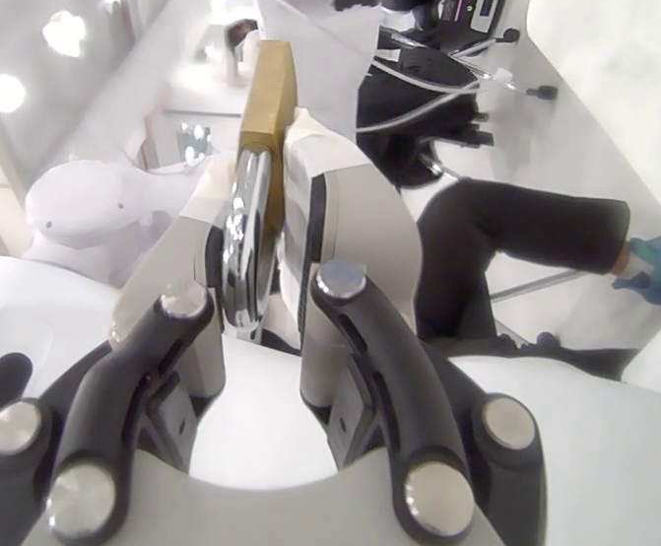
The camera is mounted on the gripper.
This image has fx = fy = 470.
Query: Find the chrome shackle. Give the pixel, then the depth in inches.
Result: (249, 240), 4.0 inches
